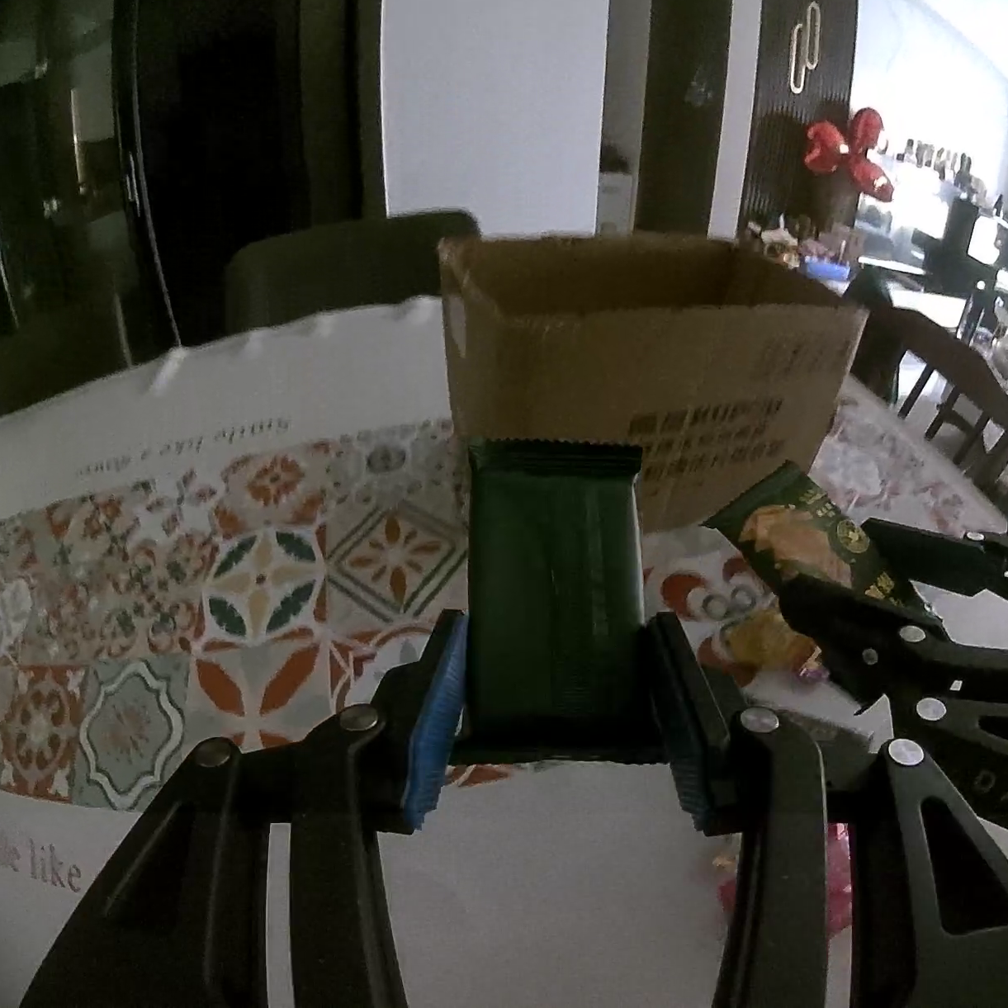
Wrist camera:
the cardboard box z distance from camera ... 22.6 centimeters
the plain dark green snack packet near x=556, y=547 width ... 4.3 centimeters
measured distance the plain dark green snack packet near x=556, y=547 to the cardboard box near x=689, y=350 ... 13.9 centimeters
